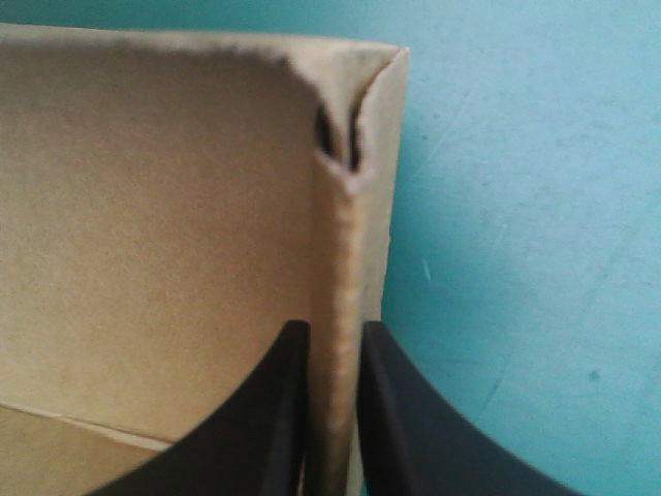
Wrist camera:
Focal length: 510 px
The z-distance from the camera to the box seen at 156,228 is nineteen centimetres.
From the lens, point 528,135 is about twenty-one centimetres away.
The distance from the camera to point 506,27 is twenty-one centimetres.
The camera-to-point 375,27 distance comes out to twenty-two centimetres.
